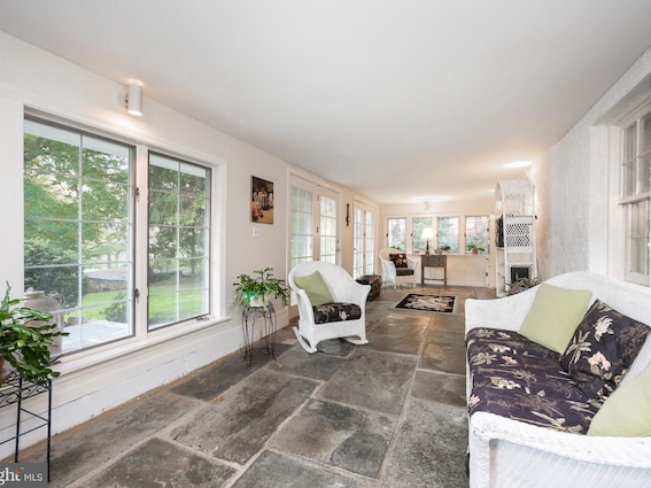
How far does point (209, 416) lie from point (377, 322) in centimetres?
260

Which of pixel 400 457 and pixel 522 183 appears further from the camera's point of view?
pixel 522 183

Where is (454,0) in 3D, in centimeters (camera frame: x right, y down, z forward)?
(57, -108, 128)

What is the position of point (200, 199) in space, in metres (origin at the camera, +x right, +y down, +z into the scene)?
(-1.20, -0.43, 2.88)

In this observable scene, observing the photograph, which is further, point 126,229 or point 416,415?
point 126,229

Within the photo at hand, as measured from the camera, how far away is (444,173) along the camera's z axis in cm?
456

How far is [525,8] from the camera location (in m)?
1.32

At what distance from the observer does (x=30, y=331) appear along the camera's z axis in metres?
1.35

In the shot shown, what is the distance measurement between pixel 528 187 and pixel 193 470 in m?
4.30

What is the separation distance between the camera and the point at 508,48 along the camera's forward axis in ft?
5.25

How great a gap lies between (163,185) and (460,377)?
296 cm

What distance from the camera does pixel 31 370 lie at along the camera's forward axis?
1.32m

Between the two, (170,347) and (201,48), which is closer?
(201,48)

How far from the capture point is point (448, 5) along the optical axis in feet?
4.29

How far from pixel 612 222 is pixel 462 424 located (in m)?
1.99

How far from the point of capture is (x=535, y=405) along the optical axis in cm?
115

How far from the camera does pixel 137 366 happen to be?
221 centimetres

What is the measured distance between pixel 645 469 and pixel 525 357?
99 centimetres

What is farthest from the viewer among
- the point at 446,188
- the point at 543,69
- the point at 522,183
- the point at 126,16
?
the point at 446,188

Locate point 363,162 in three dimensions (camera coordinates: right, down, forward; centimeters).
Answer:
(53, -111, 398)

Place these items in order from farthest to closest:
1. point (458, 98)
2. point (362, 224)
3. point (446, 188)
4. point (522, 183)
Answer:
1. point (362, 224)
2. point (446, 188)
3. point (522, 183)
4. point (458, 98)

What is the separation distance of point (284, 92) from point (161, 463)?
236 centimetres

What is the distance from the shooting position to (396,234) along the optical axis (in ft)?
26.6
